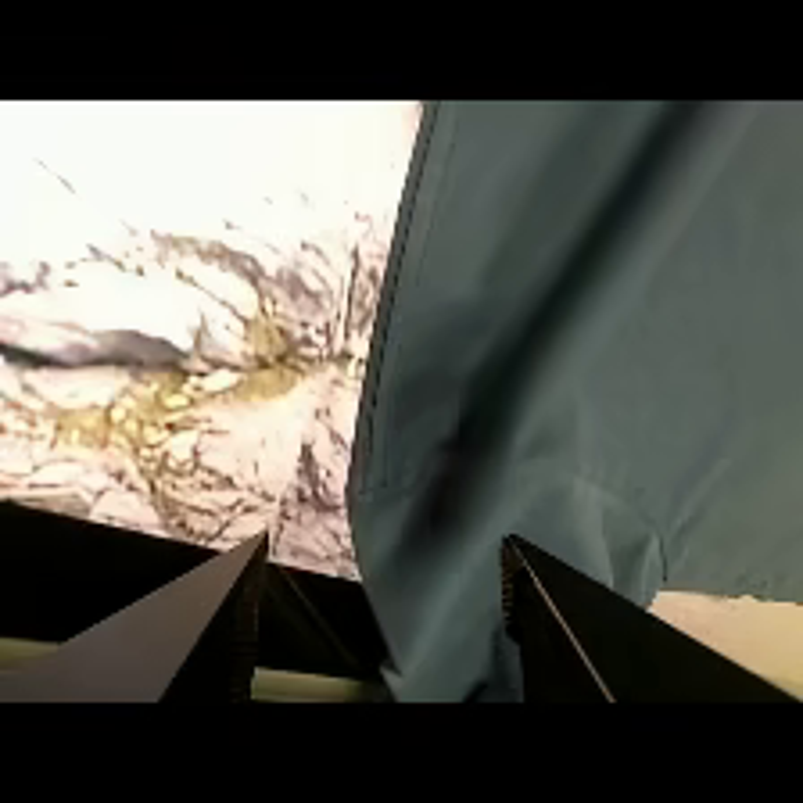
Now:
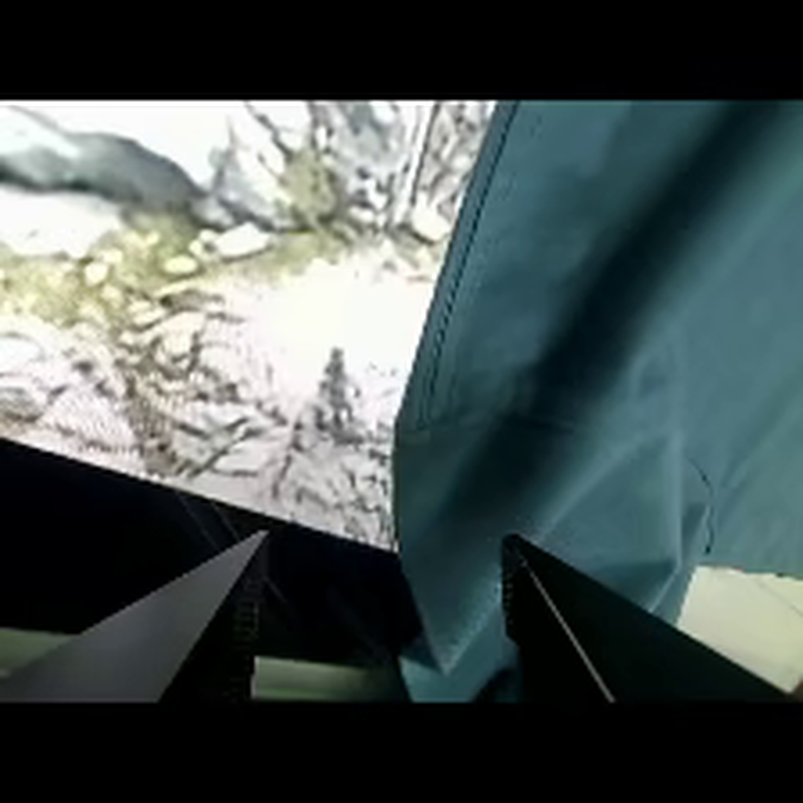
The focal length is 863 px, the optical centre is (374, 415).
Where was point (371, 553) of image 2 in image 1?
[350, 594]
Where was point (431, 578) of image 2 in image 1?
[401, 613]
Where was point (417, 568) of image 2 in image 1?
[389, 605]
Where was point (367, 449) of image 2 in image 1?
[335, 512]
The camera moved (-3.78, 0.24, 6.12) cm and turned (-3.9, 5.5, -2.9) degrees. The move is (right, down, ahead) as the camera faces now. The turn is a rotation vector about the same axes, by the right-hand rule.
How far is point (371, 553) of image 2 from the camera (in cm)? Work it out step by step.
In image 1: (350, 594)
Lens distortion: small
Corrected for the turn = (350, 594) rotated by (3.9, -5.5, 2.9) degrees = (260, 531)
Shift in x = 260 - 371 = -111 px
Pixels from centre = 260 - 374 = -114 px
Depth = (focal length * move right - pixels from centre * move ahead) / shift = (863 * (-3.78) - (-114) * 6.12) / (-111) = (-3262.14 - (-697.68)) / (-111) = -2564.46 / (-111) = 23.1 cm
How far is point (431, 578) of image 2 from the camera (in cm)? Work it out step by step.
In image 1: (401, 613)
Lens distortion: small
Corrected for the turn = (401, 613) rotated by (3.9, -5.5, 2.9) degrees = (310, 551)
Shift in x = 310 - 431 = -121 px
Pixels from centre = 310 - 374 = -64 px
Depth = (focal length * move right - pixels from centre * move ahead) / shift = (863 * (-3.78) - (-64) * 6.12) / (-121) = (-3262.14 - (-391.68)) / (-121) = -2870.46 / (-121) = 23.7 cm
